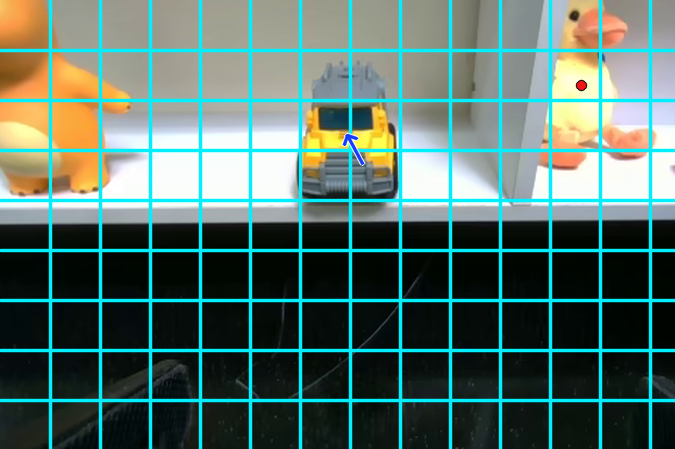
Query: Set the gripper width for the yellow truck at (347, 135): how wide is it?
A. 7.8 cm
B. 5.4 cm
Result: B
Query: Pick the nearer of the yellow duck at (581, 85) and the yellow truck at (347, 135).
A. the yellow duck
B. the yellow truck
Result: B
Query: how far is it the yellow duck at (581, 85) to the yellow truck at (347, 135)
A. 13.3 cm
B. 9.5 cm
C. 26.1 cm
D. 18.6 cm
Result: D
